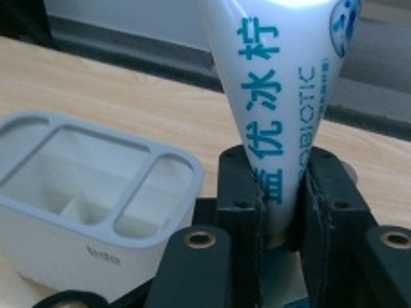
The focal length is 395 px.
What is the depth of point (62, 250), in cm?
23.5
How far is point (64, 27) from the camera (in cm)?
167.6
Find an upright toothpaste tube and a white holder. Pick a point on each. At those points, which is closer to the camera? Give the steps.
Upright toothpaste tube: at (277, 53), depth ≈ 7.4 cm
White holder: at (74, 198), depth ≈ 30.4 cm
Comparison: 7.4 < 30.4
Closer: upright toothpaste tube
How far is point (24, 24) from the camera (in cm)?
136.0
